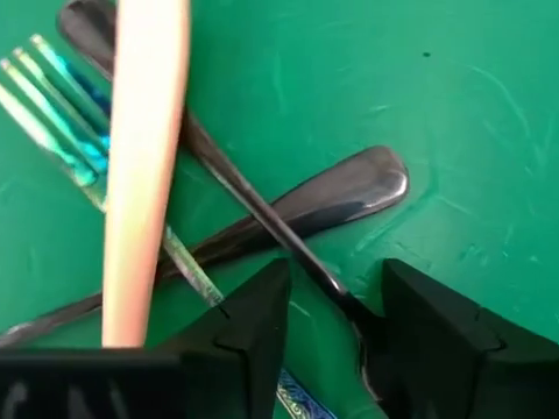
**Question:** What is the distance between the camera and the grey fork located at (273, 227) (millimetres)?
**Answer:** The depth is 98mm.

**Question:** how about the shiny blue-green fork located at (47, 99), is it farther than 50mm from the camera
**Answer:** Yes.

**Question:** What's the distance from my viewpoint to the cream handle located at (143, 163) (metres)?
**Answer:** About 0.08m.

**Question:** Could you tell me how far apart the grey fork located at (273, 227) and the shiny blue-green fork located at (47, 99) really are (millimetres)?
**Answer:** approx 71mm

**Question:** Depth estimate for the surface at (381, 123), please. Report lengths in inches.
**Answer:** Close to 4in.

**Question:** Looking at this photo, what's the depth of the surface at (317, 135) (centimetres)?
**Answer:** 10cm.

